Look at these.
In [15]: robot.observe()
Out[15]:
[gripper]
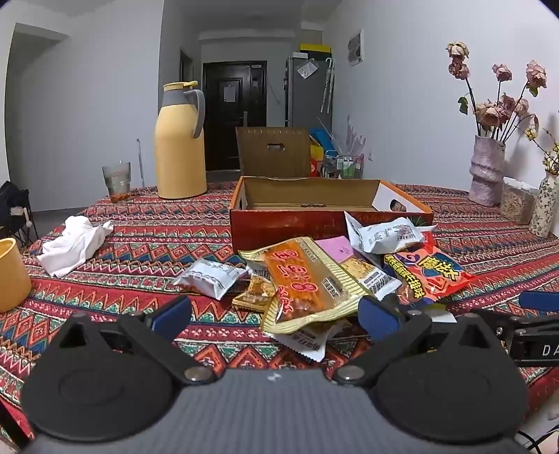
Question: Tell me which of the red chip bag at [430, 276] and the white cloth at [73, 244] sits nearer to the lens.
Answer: The nearer one is the red chip bag.

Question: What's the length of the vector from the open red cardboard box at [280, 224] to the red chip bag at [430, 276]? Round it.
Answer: Straight line: 0.2 meters.

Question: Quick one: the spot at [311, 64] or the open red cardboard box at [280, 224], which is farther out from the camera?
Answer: The spot at [311, 64] is farther.

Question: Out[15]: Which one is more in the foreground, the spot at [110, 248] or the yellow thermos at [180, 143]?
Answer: I'd say the spot at [110, 248].

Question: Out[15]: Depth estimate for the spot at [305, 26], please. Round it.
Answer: I'd estimate 2.9 meters.

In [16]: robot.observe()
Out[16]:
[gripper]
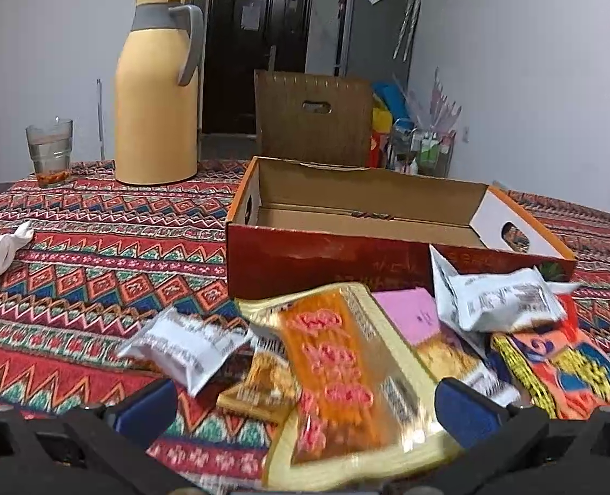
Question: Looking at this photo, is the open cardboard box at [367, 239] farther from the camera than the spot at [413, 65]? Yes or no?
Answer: No.

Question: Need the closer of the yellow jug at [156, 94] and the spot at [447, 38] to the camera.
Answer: The yellow jug at [156, 94], I think.

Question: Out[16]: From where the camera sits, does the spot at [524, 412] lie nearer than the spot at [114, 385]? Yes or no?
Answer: Yes.

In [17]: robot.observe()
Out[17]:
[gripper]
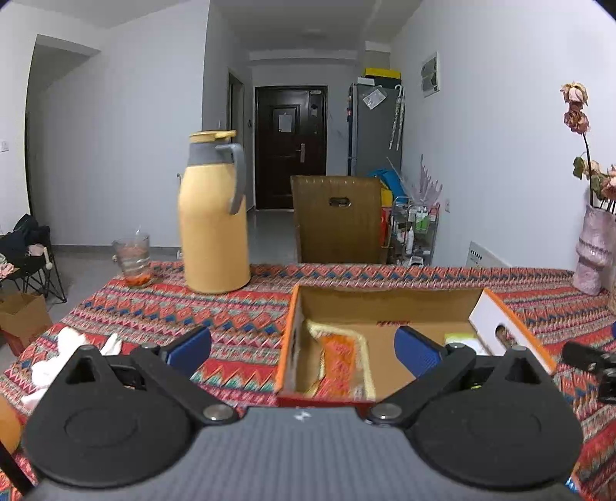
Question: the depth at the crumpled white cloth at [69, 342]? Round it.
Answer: That's 0.3 meters.

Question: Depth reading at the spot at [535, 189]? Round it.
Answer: 0.9 meters or so.

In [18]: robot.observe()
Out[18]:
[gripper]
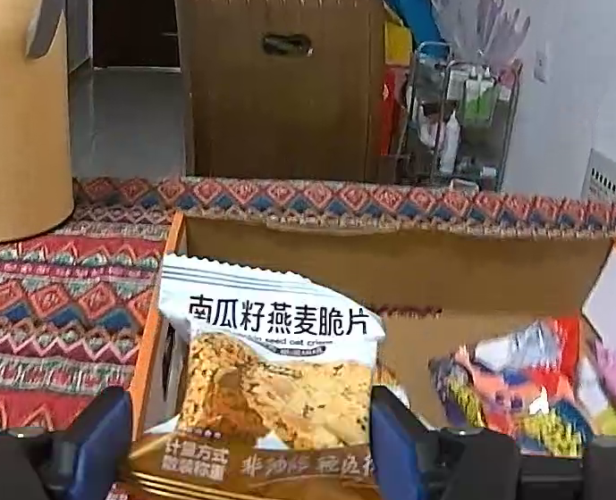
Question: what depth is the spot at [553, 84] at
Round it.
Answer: Approximately 1.8 meters.

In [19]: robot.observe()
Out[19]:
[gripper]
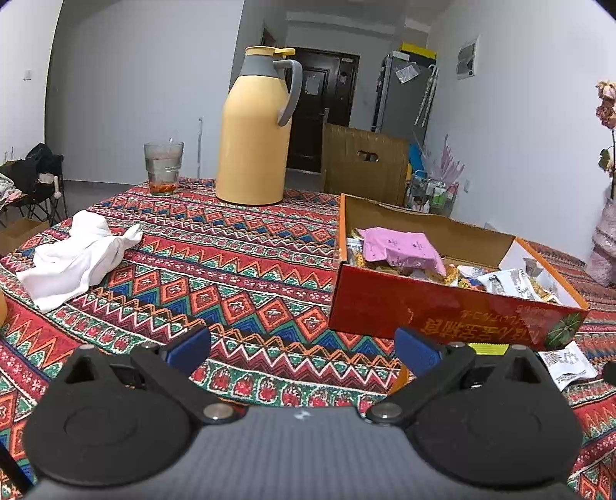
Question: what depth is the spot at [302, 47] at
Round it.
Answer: It's 3.7 meters away.

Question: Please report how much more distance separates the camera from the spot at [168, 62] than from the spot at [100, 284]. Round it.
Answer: Depth difference is 1.8 meters.

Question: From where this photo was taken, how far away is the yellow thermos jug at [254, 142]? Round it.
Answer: Maybe 0.5 meters.

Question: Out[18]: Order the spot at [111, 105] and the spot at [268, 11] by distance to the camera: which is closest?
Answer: The spot at [268, 11] is closest.

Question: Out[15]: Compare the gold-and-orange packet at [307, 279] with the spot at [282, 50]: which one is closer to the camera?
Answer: The gold-and-orange packet at [307, 279] is in front.

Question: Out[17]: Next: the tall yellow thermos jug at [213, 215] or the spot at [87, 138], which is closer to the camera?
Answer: Going with the tall yellow thermos jug at [213, 215].

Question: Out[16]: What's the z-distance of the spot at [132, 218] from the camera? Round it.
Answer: Maybe 0.5 meters.

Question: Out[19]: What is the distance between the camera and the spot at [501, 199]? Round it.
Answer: About 1.3 meters.

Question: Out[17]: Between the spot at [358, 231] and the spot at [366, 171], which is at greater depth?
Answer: The spot at [366, 171] lies farther out.

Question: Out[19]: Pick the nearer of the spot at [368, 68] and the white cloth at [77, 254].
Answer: That would be the white cloth at [77, 254].

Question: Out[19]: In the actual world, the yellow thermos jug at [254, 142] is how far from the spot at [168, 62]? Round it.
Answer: I'd say 2.6 meters.

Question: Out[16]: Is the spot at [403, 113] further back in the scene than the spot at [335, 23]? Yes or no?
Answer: No.

